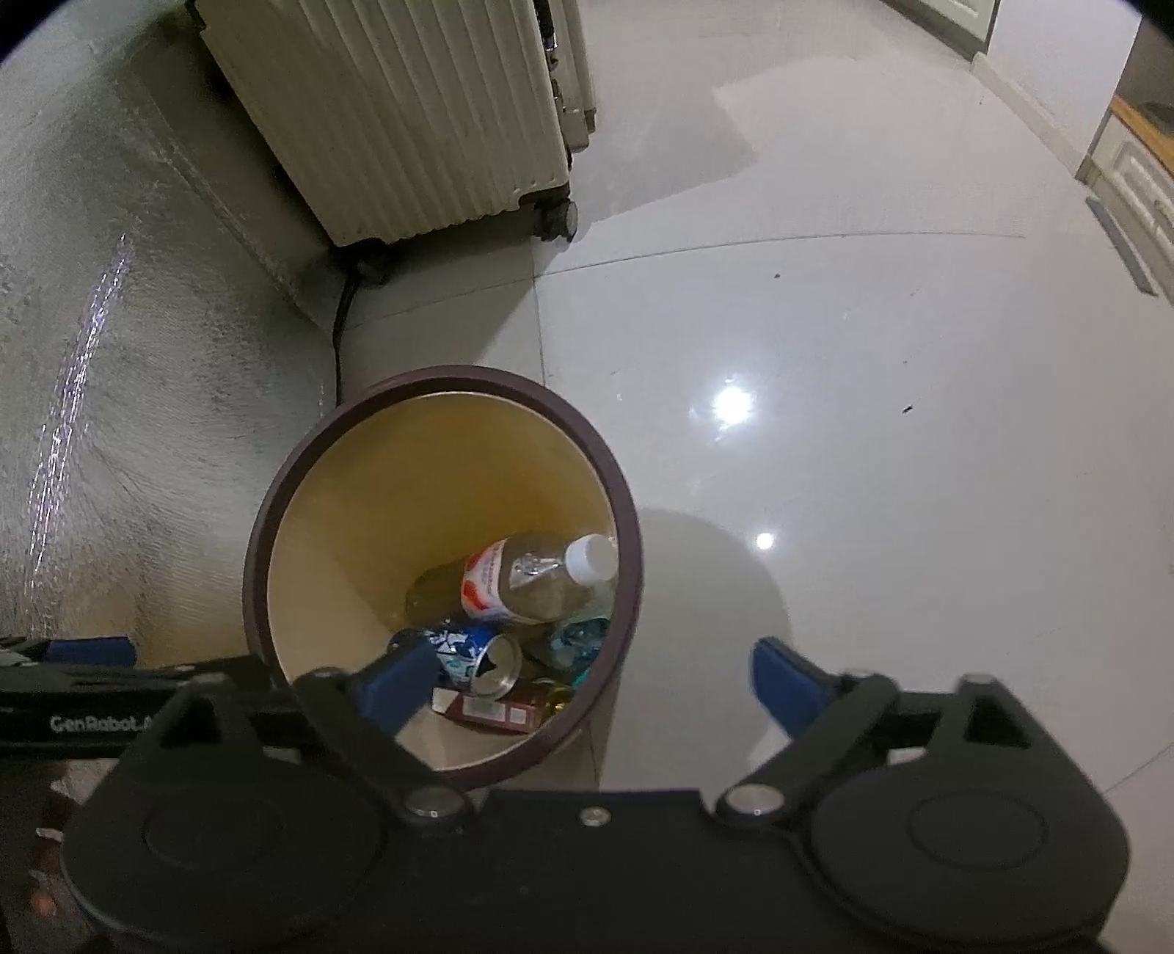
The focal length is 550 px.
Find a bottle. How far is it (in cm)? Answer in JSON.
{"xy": [527, 577], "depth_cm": 37.2}
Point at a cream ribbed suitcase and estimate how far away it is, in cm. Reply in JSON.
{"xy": [409, 117], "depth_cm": 47.7}
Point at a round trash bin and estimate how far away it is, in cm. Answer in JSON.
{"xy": [446, 461], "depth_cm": 37.8}
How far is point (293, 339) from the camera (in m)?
0.548
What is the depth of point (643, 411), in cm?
58.5
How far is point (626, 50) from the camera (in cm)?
90.4
